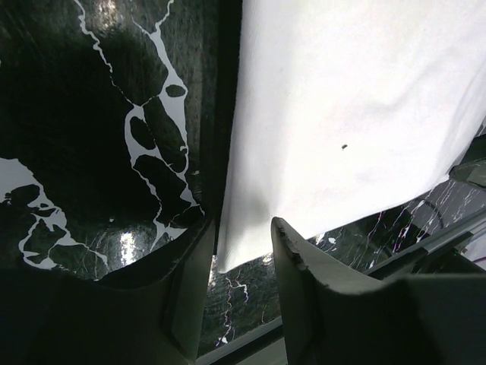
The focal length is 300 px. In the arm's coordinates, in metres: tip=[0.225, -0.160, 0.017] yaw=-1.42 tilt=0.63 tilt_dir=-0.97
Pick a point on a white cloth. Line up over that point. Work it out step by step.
White cloth: at (378, 77)
Where the gripper would land: (240, 223)
Gap right in the picture ≈ 0.073 m
Gap up in the picture ≈ 0.064 m
Picture right, in the arm's axes = (cos(yaw), sin(yaw)) = (cos(-1.42), sin(-1.42)) = (0.150, -0.989)
Picture up, in the arm's axes = (-sin(yaw), cos(yaw)) = (0.989, 0.150)
Move = gap right * picture right + gap up * picture up = 0.073 * (0.150, -0.989) + 0.064 * (0.989, 0.150) = (0.074, -0.063) m
Target = tip + move = (0.225, -0.160) + (0.074, -0.063) = (0.299, -0.223) m
Distance to move = sqrt(0.074^2 + (-0.063)^2) = 0.097 m
Lined up to begin with (within 0.02 m)? 0.097 >= 0.02, so no
